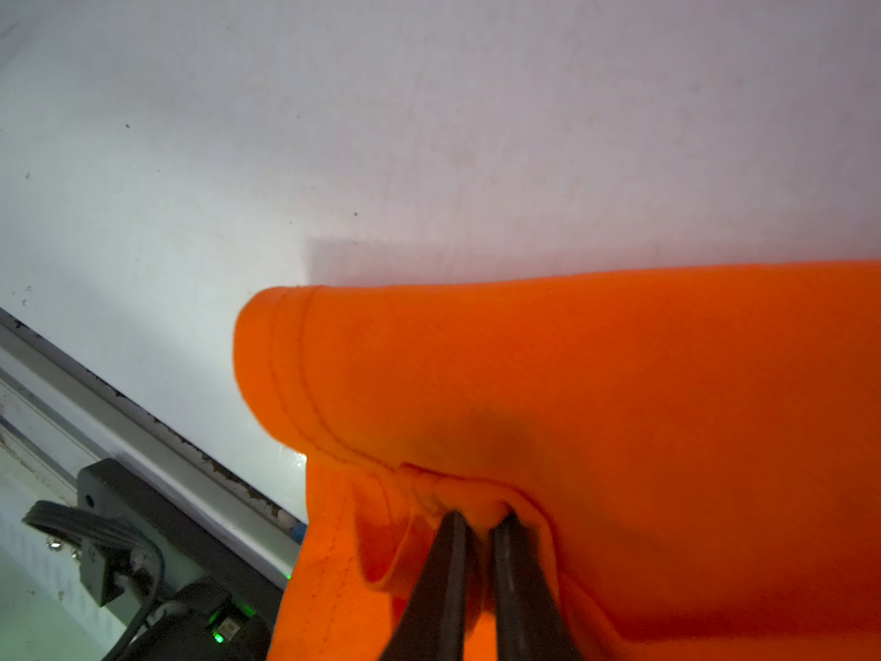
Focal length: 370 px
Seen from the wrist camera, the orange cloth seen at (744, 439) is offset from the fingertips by 4.6 cm right.
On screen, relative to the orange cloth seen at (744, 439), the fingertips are lower.
